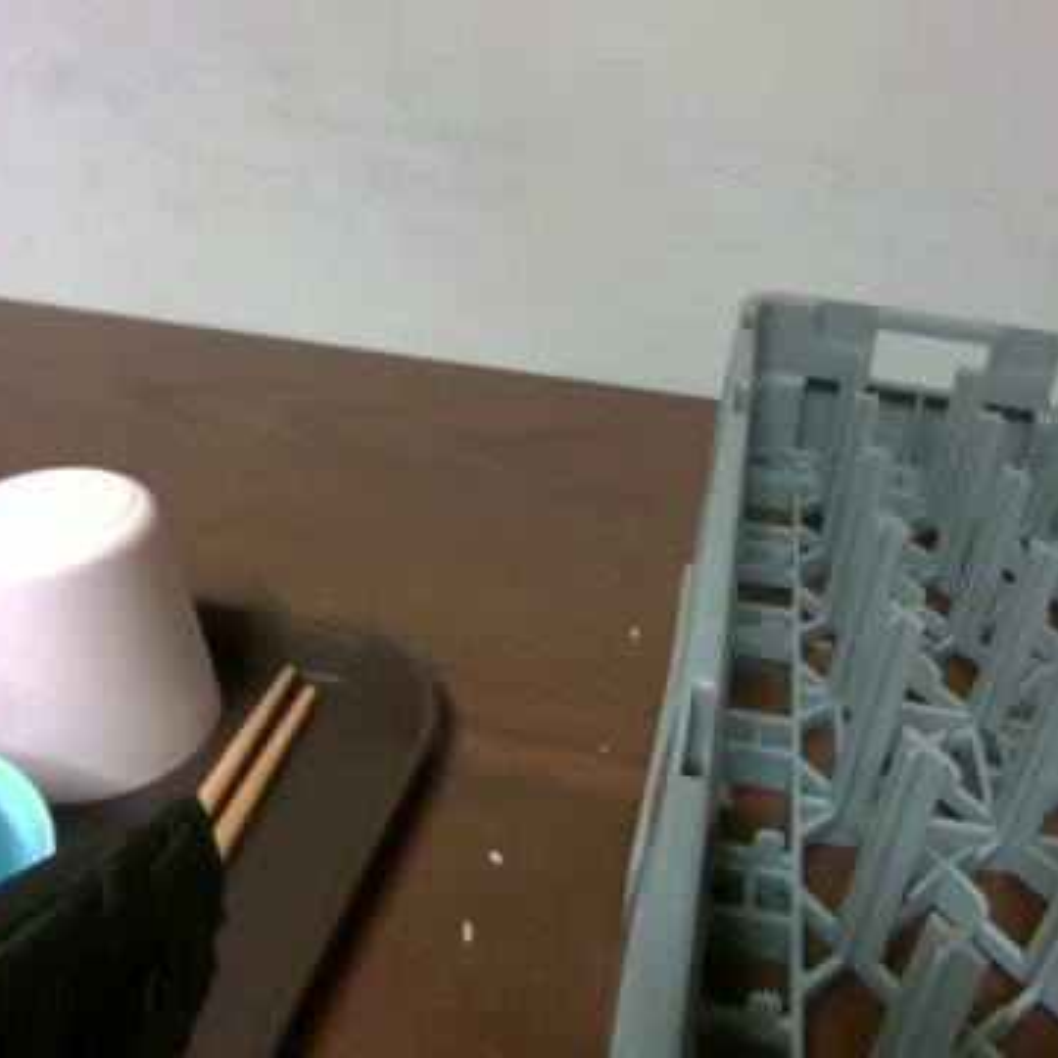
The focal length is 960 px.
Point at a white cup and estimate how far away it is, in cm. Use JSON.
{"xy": [89, 700], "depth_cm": 27.8}
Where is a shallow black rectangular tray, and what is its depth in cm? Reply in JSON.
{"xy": [362, 747], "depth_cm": 32.4}
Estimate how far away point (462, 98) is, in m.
0.54
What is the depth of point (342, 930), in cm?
26.8
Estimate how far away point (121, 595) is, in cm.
27.3
